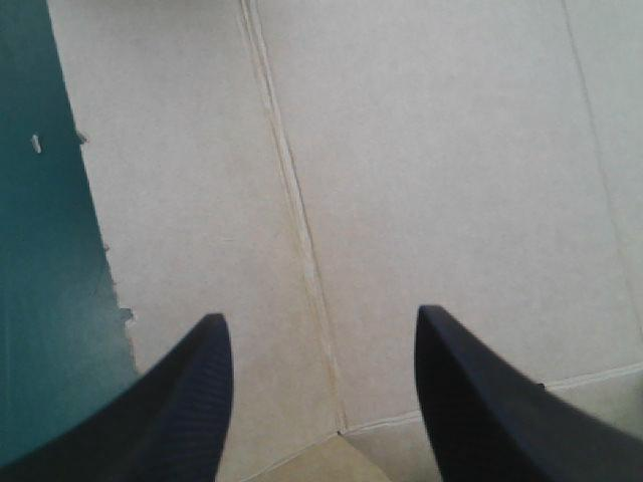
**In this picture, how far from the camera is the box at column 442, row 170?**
around 11.2 inches

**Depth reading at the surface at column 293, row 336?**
around 11.3 inches

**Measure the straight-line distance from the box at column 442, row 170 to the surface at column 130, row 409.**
around 9.4 inches

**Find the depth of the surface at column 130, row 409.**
around 3.1 inches

